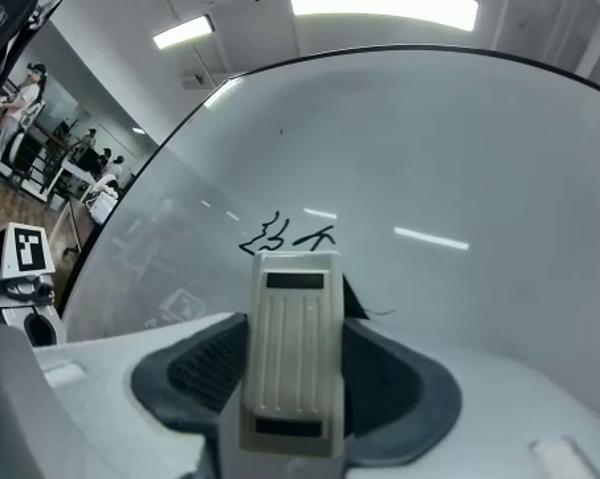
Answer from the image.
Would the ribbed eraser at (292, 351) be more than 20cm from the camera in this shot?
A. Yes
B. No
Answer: B. No
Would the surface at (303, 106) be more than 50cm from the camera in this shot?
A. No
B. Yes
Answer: A. No
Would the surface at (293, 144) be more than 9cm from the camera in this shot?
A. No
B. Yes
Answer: B. Yes
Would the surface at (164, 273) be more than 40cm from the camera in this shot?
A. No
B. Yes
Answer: A. No
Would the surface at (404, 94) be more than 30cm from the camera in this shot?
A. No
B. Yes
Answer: A. No
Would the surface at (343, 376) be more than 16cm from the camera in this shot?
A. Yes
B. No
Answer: B. No
